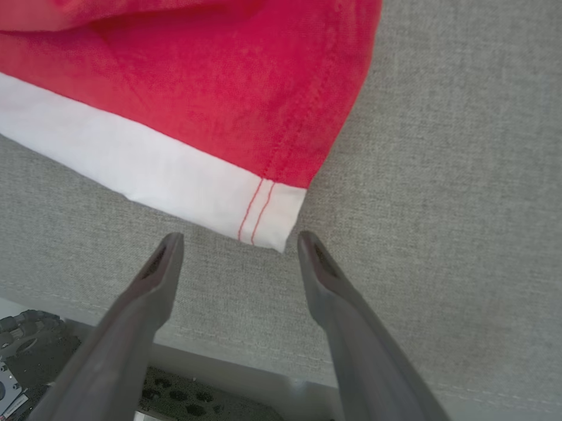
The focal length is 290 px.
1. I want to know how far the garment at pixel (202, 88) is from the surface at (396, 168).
0.077 meters
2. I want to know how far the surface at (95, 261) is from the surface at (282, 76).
0.119 meters
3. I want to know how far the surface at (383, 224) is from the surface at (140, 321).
0.089 meters
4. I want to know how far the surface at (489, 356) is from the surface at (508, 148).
0.081 meters
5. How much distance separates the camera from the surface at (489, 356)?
0.120 meters
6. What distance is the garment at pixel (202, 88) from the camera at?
0.104 meters
